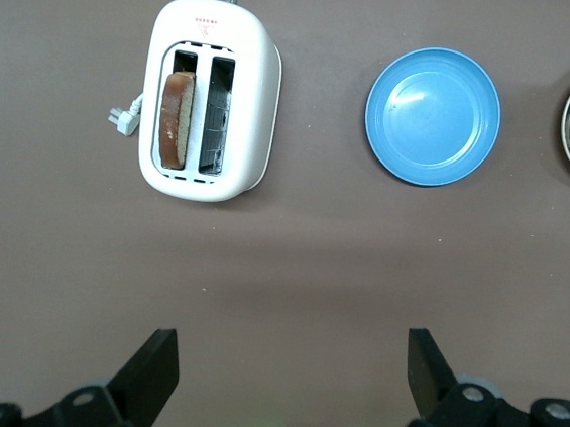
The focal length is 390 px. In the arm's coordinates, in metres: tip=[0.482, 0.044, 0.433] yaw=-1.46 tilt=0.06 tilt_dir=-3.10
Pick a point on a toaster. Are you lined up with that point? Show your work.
Toaster: pixel (209, 42)
Spot straight below the gripper: (314, 186)
Error right in the picture ≈ -0.107 m
Error up in the picture ≈ 0.182 m
Picture right, in the arm's axes = (cos(yaw), sin(yaw)) = (cos(-1.46), sin(-1.46)) = (0.111, -0.994)
Picture up, in the arm's axes = (-sin(yaw), cos(yaw)) = (0.994, 0.111)
Move = error right × picture right + error up × picture up = -0.107 × (0.111, -0.994) + 0.182 × (0.994, 0.111) = (0.169, 0.127) m
Target = tip + move = (0.482, 0.044) + (0.169, 0.127) = (0.651, 0.171) m
Length of the move = √(0.169² + 0.127²) = 0.211 m
Lined up (within 0.02 m)? 0.211 ≥ 0.02, so no
